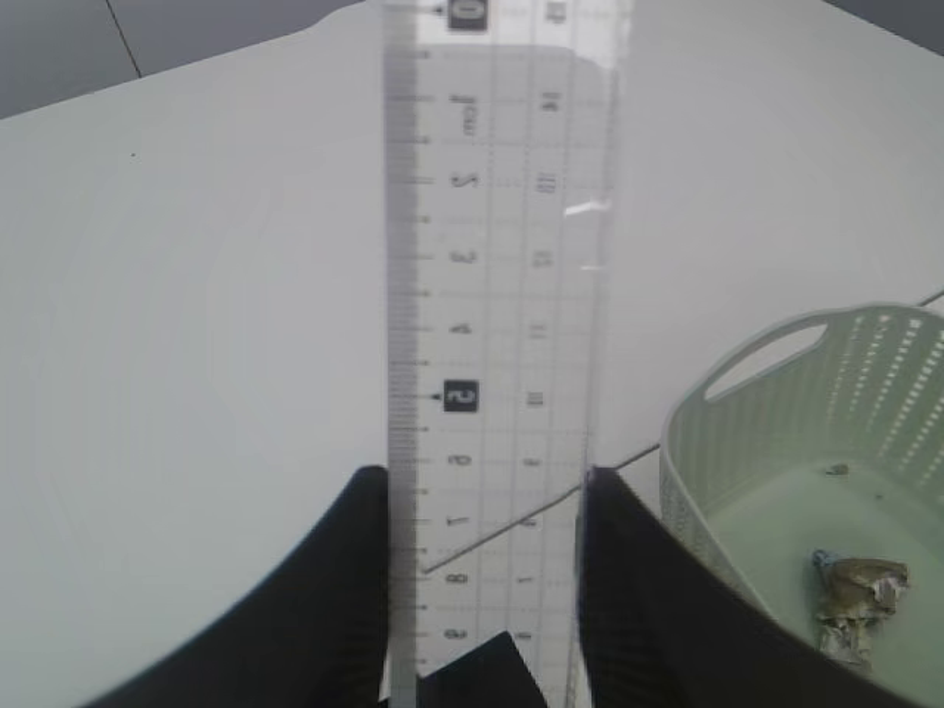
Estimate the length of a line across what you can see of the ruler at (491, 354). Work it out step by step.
Actual span ≈ 3.1 cm
Edge pixels: (388, 354), (596, 354)
Apparent span = 596 − 388 = 208 px
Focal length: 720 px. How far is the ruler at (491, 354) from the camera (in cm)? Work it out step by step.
Depth = focal length × actual span ÷ apparent span = 720 × 3.1 ÷ 208 = 10.7 cm
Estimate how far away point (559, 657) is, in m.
0.122
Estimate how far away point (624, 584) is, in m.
0.091
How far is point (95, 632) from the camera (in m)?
0.344
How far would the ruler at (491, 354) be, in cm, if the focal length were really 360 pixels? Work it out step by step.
Depth = focal length × actual span ÷ apparent span = 360 × 3.1 ÷ 208 = 5.4 cm
